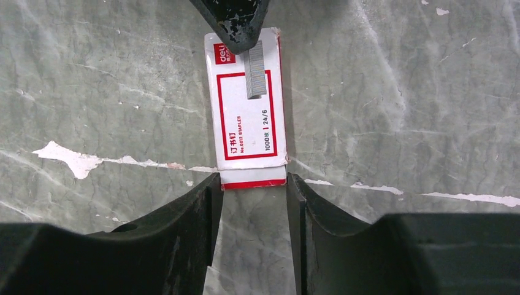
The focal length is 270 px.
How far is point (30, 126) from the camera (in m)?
0.151
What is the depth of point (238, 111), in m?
0.134
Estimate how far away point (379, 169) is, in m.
0.153
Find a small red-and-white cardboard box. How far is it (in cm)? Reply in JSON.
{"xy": [248, 119], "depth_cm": 13.4}
